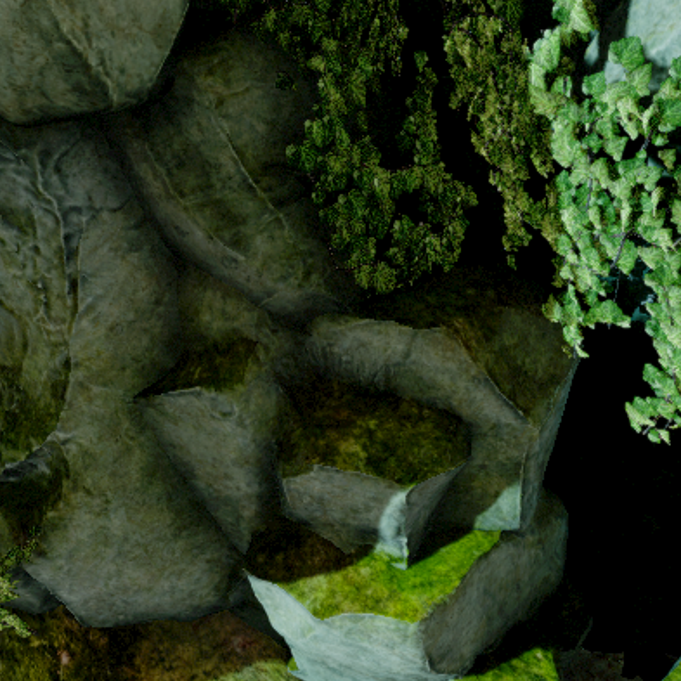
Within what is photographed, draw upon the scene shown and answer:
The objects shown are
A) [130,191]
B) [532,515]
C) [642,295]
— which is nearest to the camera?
[130,191]

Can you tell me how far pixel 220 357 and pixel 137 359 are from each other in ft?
2.93

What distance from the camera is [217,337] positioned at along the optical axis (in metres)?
5.37

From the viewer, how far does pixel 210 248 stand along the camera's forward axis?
16.1ft

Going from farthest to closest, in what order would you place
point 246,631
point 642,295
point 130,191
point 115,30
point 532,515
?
point 642,295, point 246,631, point 532,515, point 130,191, point 115,30

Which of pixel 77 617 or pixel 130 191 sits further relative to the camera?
pixel 77 617

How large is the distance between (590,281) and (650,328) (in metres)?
0.56

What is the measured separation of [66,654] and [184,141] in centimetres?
592

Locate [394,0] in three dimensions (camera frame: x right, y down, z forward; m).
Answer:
(0.51, -3.32, 5.25)

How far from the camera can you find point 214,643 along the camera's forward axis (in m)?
6.56

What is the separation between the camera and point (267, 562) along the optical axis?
18.5ft

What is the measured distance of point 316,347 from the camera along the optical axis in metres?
5.44

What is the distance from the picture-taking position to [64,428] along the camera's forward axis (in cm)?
536

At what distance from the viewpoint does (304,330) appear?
213 inches

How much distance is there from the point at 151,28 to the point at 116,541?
4900 millimetres

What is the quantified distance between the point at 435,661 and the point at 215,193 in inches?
190

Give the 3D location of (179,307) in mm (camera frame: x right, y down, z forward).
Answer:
(-1642, -343, 5489)

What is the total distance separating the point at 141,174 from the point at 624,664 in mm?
8237

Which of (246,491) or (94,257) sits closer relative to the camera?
(94,257)

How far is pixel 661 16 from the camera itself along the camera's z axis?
9.99 feet

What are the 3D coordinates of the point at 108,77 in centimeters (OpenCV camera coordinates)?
(-168, -190, 378)

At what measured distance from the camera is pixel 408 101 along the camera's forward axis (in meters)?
5.27
